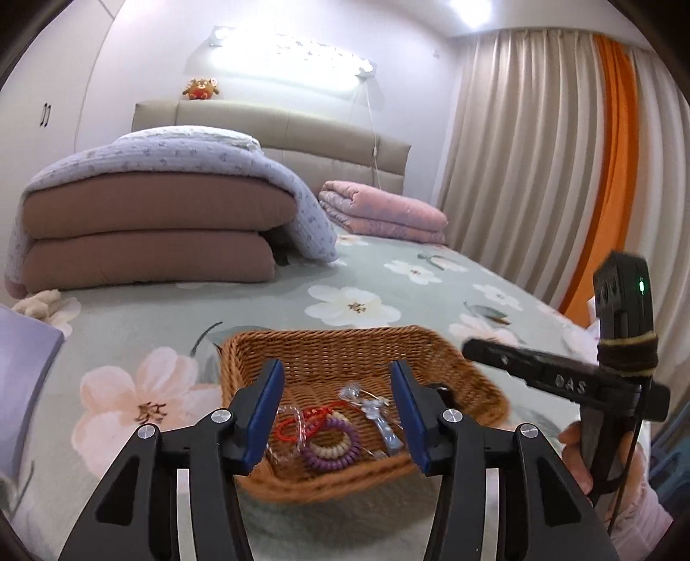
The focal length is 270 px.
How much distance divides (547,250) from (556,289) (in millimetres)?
256

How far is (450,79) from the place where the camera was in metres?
1.690

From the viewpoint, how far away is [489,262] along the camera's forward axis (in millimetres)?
1711

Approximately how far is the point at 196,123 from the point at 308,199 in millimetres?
1186

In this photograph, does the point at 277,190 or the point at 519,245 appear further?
the point at 519,245

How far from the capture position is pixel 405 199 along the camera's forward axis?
4.448ft

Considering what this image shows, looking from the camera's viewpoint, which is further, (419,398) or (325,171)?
(325,171)

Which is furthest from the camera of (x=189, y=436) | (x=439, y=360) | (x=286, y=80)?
(x=286, y=80)

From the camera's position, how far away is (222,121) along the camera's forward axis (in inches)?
46.18

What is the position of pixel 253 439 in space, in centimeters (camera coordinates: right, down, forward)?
(-2.7, 4.5, 7.2)

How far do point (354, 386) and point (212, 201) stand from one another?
0.417m

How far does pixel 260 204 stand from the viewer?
507 mm

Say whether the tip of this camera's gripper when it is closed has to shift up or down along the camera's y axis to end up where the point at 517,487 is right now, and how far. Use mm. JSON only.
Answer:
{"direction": "down", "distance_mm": 17}

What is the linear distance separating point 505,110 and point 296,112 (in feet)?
4.964

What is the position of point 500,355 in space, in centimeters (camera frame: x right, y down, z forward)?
(11.6, 4.4, 16.3)

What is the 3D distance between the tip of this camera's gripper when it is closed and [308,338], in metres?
0.182

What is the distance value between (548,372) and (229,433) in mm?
164

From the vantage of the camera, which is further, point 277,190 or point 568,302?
point 568,302

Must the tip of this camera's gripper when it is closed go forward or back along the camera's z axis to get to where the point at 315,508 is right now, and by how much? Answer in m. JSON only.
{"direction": "forward", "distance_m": 0.043}

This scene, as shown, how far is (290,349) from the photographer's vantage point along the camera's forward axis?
0.301 m

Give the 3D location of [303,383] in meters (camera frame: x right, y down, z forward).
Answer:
(-0.043, 0.106, 0.306)

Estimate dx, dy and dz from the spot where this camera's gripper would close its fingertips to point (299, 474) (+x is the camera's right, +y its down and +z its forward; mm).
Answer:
(-35, 124, 65)

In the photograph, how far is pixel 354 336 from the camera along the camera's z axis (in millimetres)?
332

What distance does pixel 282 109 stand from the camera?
1.318 m

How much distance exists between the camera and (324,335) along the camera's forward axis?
1.035 feet

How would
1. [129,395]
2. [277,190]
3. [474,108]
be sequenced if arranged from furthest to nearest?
[474,108]
[277,190]
[129,395]

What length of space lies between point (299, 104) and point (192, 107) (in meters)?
0.730
